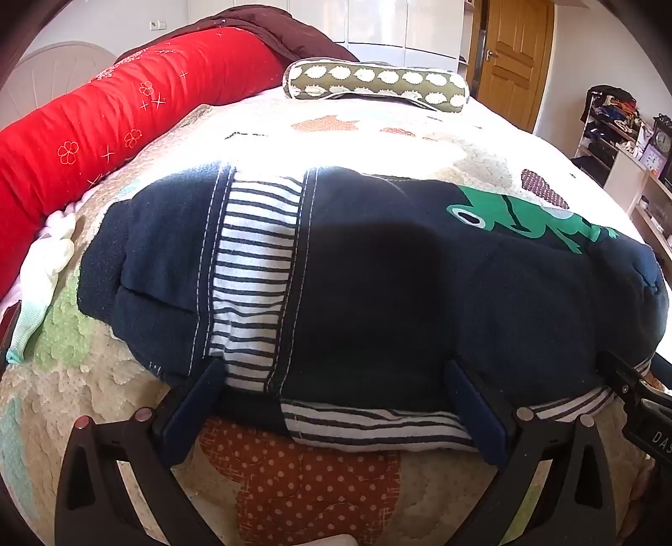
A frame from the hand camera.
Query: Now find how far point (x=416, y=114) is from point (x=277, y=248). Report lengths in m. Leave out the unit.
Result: 0.379
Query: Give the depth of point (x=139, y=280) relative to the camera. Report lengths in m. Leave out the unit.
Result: 0.093
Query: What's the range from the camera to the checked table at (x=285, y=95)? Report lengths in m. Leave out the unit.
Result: Not found
